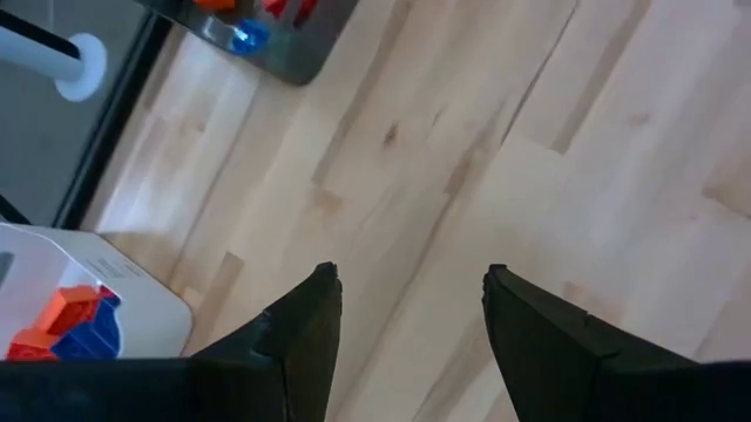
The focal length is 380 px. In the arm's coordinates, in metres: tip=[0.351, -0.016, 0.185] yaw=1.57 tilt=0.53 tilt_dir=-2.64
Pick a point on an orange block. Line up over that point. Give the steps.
Orange block: at (61, 311)
Spot straight below the gripper: (461, 266)
Gap right in the picture ≈ -0.278 m
Gap up in the picture ≈ -0.031 m
Picture right, in the arm's axes = (cos(yaw), sin(yaw)) = (cos(1.57), sin(1.57)) = (0.001, 1.000)
Picture up, in the arm's axes = (-sin(yaw), cos(yaw)) = (-1.000, 0.001)
Move = gap right * picture right + gap up * picture up = -0.278 * (0.001, 1.000) + (-0.031) * (-1.000, 0.001) = (0.031, -0.278) m
New position = tip + move = (0.351, -0.016) + (0.031, -0.278) = (0.382, -0.294) m
Distance to move = sqrt(0.031^2 + (-0.278)^2) = 0.280 m
Lined up before the move (within 0.02 m)? 0.280 >= 0.02, so no
